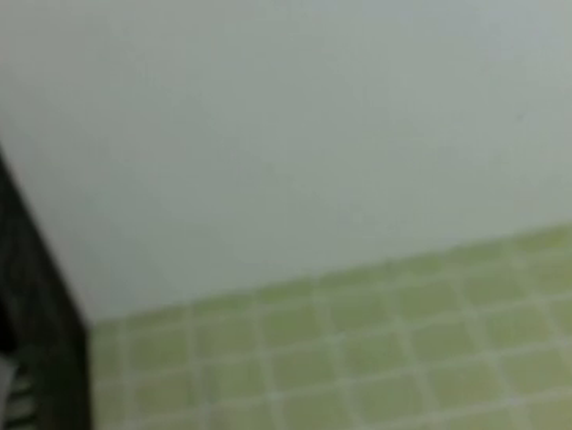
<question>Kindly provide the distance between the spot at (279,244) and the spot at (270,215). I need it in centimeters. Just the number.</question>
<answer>3.1</answer>
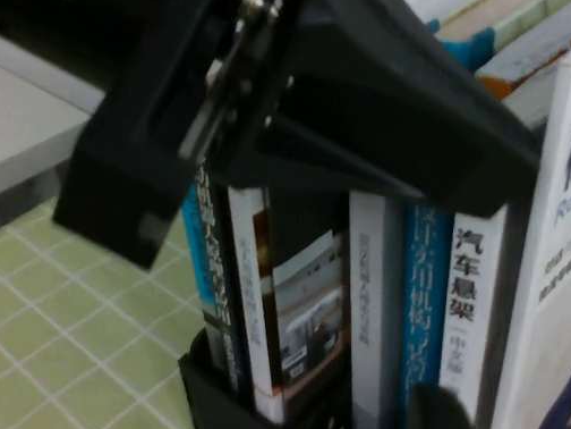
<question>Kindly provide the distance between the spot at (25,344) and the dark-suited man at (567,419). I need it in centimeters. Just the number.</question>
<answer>37.9</answer>
